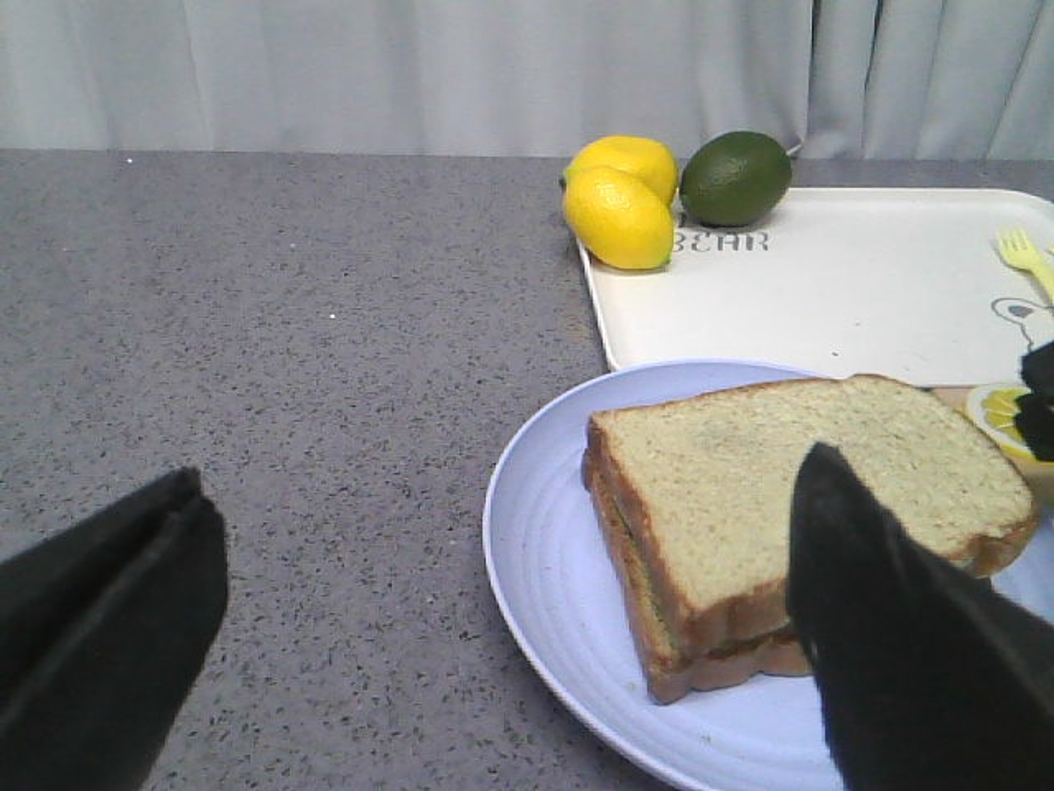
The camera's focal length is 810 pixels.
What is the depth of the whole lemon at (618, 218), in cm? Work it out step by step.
Physical size ≈ 8.5 cm
Endpoints: (573, 173), (663, 263)
Size in pixels = √((663 − 573)² + (263 − 173)²) = 127 px
Distance from the camera = focal length × physical size / size in pixels = 810 × 8.5 / 127 = 54.2 cm
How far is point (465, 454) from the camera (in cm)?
38.6
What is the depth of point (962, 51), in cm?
68.8
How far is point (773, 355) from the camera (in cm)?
46.3
